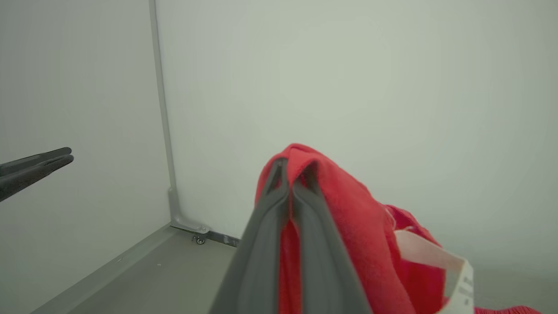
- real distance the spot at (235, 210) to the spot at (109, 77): 71 cm
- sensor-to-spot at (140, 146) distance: 96 cm
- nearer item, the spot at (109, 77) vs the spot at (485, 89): The spot at (485, 89)
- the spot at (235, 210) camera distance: 103 cm
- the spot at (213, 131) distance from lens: 98 cm
